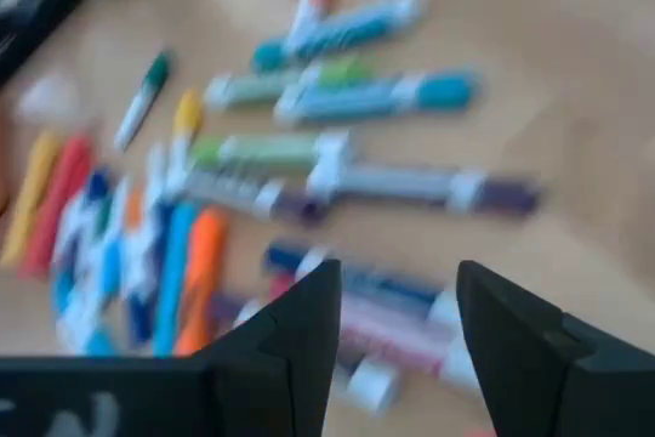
The approach-axis offset between the TCP and the blue marker at (437,91) is 131 millimetres.
The Euclidean distance from the gripper fingertips to the yellow marker at (189,108) is 270 millimetres.
The sideways and vertical offset from the gripper's axis to the green marker at (157,74) is 191 millimetres left and 52 millimetres up.
Lining up the fingers on the blue marker at (437,91) means moving them 29 millimetres right and 44 millimetres up.
Looking down the gripper's axis, the fingertips are behind the green marker at (157,74) by 263 millimetres.
